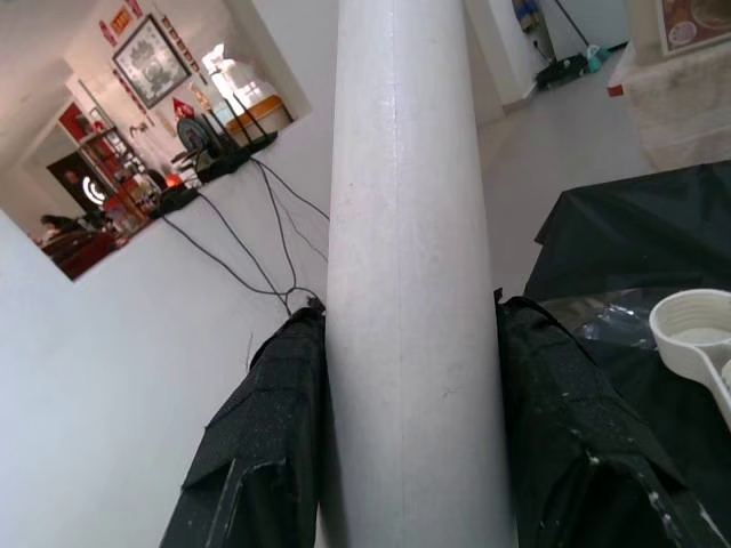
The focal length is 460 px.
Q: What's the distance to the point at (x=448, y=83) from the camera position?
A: 8.8 centimetres.
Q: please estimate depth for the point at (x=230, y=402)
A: 7.3 centimetres.
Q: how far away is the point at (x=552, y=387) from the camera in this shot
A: 6.6 centimetres.
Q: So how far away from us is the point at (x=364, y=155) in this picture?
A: 8.6 centimetres.
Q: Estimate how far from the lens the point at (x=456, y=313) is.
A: 7.7 centimetres.
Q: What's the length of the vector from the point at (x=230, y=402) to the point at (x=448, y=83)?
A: 6.9 centimetres.
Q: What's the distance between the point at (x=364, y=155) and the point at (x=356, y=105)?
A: 1.2 centimetres.
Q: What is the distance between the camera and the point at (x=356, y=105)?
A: 9.0 centimetres.
